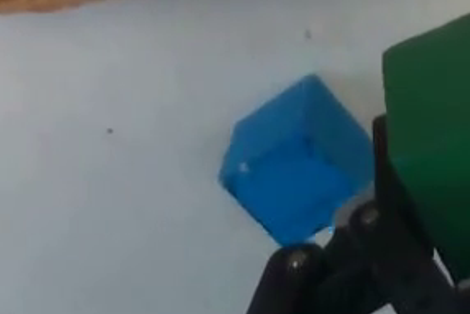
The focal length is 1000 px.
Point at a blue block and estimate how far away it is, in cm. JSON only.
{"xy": [294, 161], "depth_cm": 43.9}
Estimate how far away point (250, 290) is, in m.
0.553
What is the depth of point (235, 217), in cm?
52.2
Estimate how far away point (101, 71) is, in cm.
47.3
